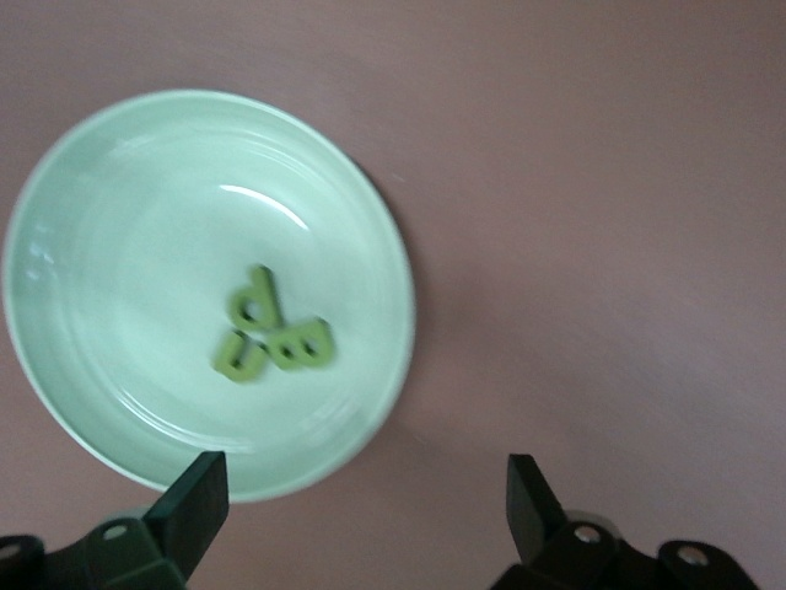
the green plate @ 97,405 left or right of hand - Left
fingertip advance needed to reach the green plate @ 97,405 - 9 cm
